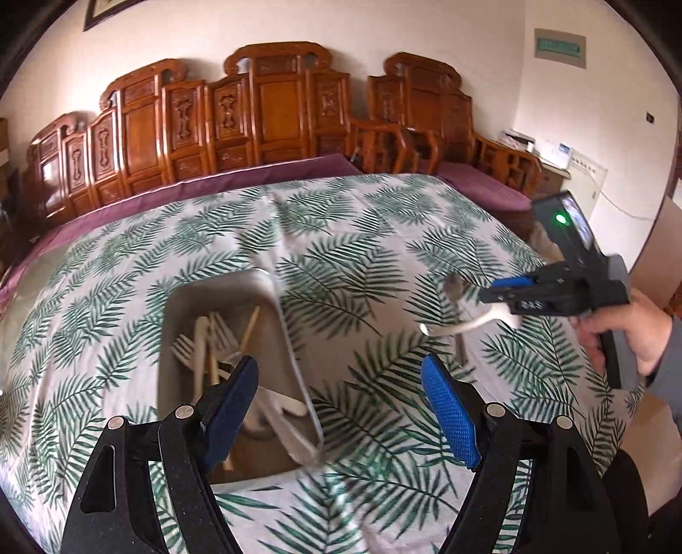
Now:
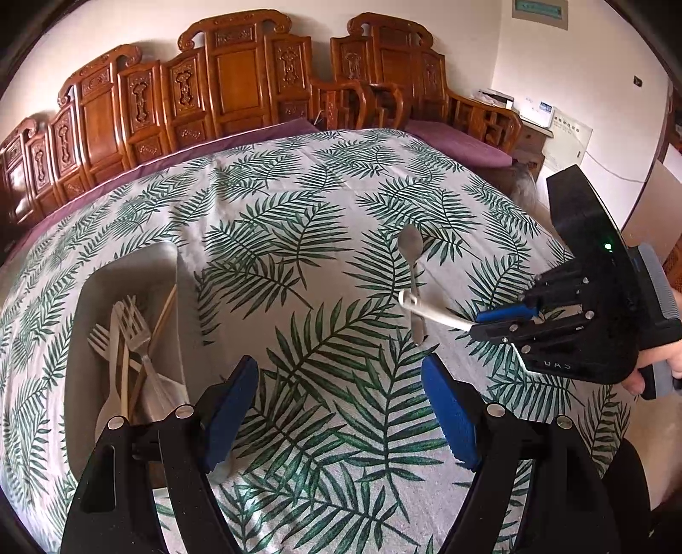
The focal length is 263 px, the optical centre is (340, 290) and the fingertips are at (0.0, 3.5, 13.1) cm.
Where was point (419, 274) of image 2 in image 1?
[460, 313]
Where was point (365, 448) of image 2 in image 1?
[425, 441]
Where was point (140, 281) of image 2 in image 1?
[224, 301]
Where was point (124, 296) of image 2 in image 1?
[207, 312]
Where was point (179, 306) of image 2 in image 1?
[276, 329]
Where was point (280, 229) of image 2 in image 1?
[347, 268]
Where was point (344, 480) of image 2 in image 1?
[410, 465]
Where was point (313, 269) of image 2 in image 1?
[379, 304]
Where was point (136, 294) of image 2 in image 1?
[219, 312]
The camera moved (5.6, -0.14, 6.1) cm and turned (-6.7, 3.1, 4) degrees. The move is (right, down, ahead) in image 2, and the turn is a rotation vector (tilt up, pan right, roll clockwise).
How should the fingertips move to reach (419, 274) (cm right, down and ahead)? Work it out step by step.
Match in image 1: (460, 313)
Lens distortion: too large to triangulate
Depth by eye ≈ 25.8 cm
Right of the camera ≈ 8.1 cm
Down from the camera ≈ -1.5 cm
Offset = (right, down, depth) − fingertips = (8.1, -1.5, 25.8) − (0.0, 3.5, 13.1) = (8.1, -5.0, 12.7) cm
Would the fingertips close on that exact spot? no
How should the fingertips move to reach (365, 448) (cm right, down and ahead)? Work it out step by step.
Match in image 1: (425, 441)
Lens distortion: too large to triangulate
Depth by eye ≈ 15.2 cm
Right of the camera ≈ 1.6 cm
Down from the camera ≈ 10.6 cm
Offset = (right, down, depth) − fingertips = (1.6, 10.6, 15.2) − (0.0, 3.5, 13.1) = (1.6, 7.1, 2.1) cm
Would the fingertips close on that exact spot? no
